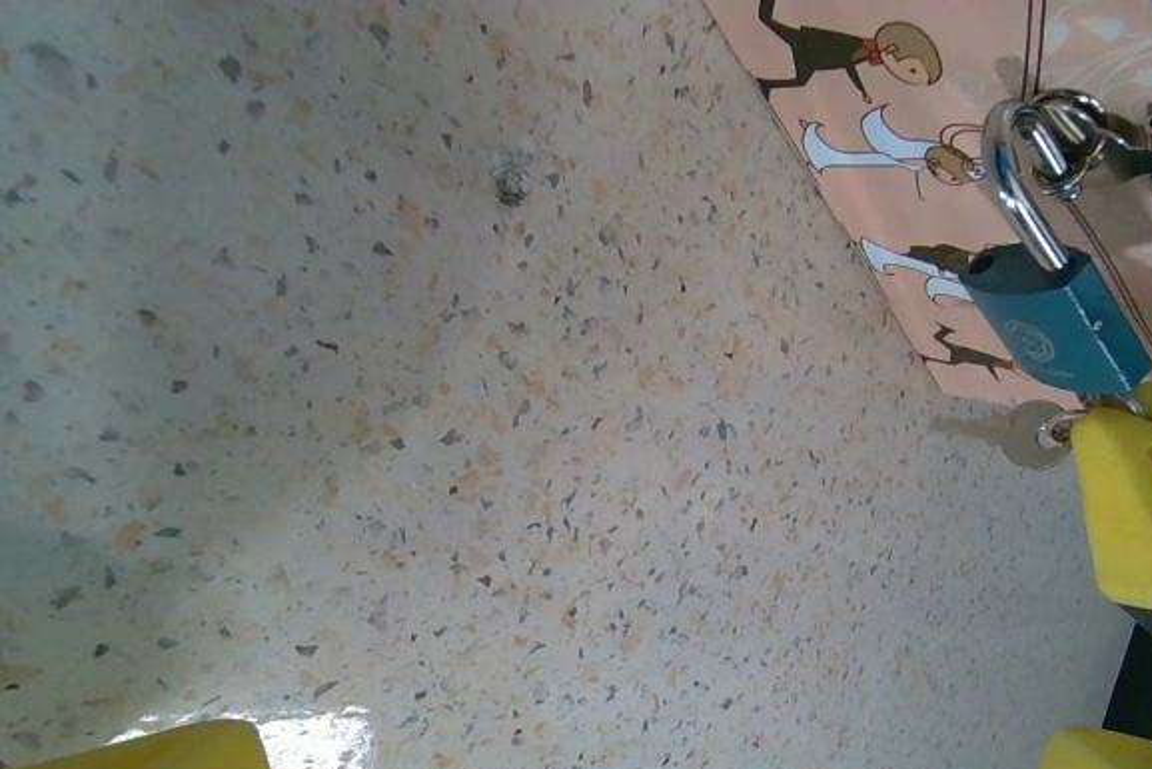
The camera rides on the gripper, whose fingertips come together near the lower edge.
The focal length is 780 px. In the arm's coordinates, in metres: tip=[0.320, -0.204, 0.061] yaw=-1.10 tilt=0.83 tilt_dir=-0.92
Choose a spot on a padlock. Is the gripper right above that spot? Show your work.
Padlock: at (1053, 324)
Going straight down, the gripper lands at: (424, 620)
Gap right in the image ≈ 0.079 m
Gap up in the image ≈ 0.045 m
Image right, in the arm's axes = (cos(yaw), sin(yaw)) = (cos(-1.10), sin(-1.10)) = (0.454, -0.891)
Image up, in the arm's axes = (-sin(yaw), cos(yaw)) = (0.891, 0.454)
Move = gap right × image right + gap up × image up = 0.079 × (0.454, -0.891) + 0.045 × (0.891, 0.454) = (0.076, -0.050) m
Target = tip + move = (0.320, -0.204) + (0.076, -0.050) = (0.396, -0.254) m
Distance to move = √(0.076² + (-0.050)²) = 0.091 m
Lined up (within 0.02 m)? 0.091 ≥ 0.02, so no
